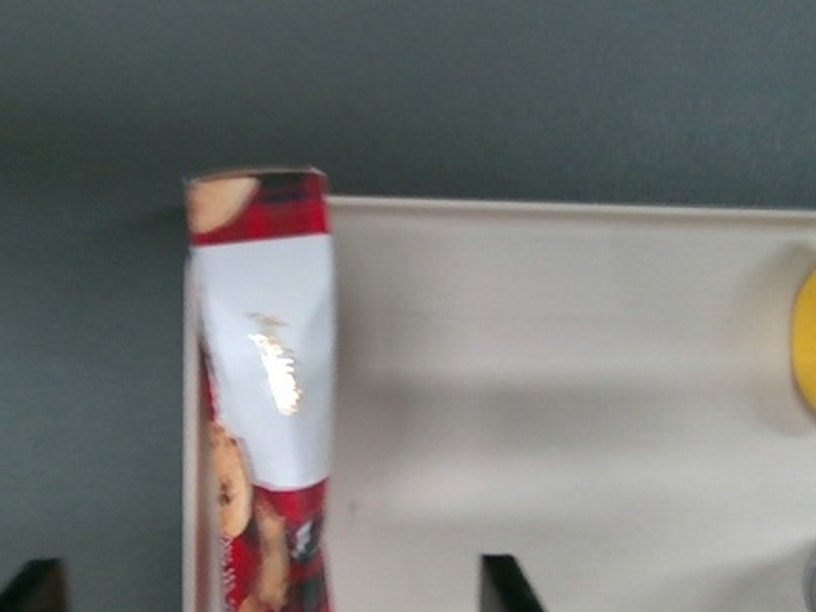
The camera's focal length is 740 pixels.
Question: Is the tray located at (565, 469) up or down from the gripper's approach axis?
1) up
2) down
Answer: 2

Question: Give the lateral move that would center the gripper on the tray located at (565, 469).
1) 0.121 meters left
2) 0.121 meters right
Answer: 2

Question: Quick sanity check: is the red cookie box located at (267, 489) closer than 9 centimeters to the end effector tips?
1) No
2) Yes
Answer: 2

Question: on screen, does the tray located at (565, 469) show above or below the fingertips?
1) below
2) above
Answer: 2

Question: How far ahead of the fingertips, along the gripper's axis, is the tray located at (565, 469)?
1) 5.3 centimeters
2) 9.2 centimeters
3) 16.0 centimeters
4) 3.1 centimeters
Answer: 3

